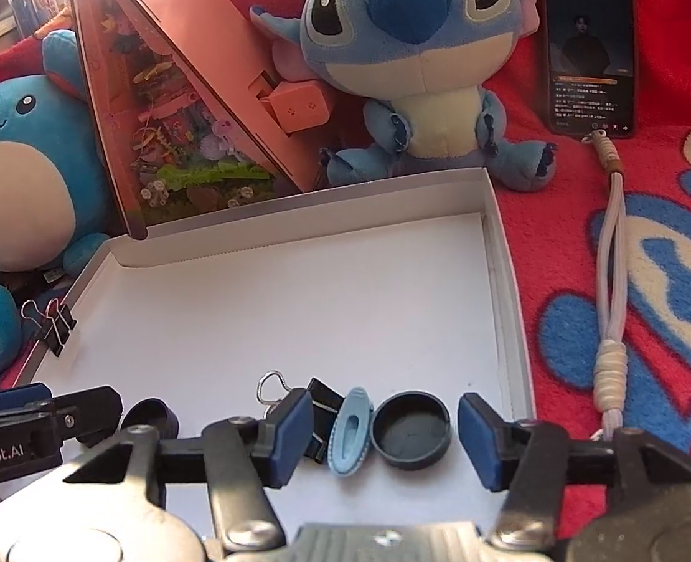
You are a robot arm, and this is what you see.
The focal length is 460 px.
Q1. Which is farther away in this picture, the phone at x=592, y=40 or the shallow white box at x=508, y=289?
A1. The phone

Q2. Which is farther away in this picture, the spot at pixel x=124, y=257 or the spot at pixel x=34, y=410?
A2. The spot at pixel x=124, y=257

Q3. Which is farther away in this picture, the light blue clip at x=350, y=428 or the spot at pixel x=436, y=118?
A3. The spot at pixel x=436, y=118

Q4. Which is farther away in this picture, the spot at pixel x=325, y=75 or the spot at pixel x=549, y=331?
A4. The spot at pixel x=325, y=75

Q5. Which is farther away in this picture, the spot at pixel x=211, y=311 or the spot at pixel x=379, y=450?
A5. The spot at pixel x=211, y=311

